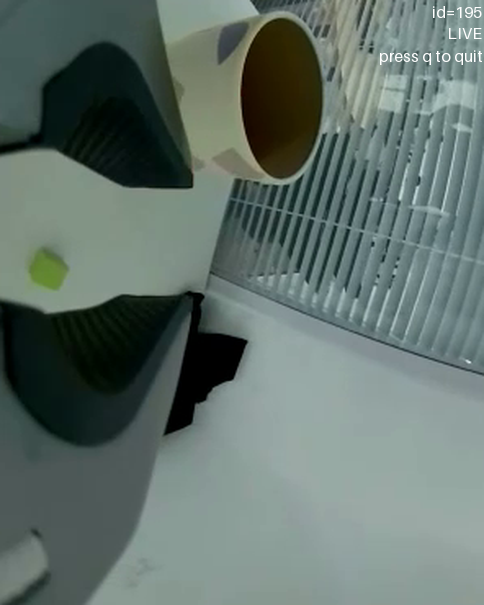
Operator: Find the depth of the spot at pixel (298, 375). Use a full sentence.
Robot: The distance from the camera to the spot at pixel (298, 375) comes out to 15.7 inches.
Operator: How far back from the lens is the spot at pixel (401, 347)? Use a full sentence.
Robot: Looking through the camera, the spot at pixel (401, 347) is about 13.0 inches away.
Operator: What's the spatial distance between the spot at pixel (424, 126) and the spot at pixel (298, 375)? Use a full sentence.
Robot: The straight-line distance between the spot at pixel (424, 126) and the spot at pixel (298, 375) is 18.2 inches.
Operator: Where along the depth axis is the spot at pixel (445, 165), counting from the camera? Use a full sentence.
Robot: The z-distance from the camera to the spot at pixel (445, 165) is 9.7 inches.
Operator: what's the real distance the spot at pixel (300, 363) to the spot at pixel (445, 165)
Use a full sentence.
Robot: Taking depth into account, the spot at pixel (300, 363) and the spot at pixel (445, 165) are 15.5 inches apart.
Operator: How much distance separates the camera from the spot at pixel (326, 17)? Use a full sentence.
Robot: Measured from the camera, the spot at pixel (326, 17) is 11.6 inches away.
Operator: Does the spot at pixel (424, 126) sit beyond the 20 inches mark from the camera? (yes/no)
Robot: no
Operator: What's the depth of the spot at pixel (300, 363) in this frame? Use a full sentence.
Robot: From where the picture was taken, the spot at pixel (300, 363) is about 15.6 inches away.
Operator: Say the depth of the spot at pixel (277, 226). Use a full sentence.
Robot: Looking through the camera, the spot at pixel (277, 226) is about 17.0 inches away.
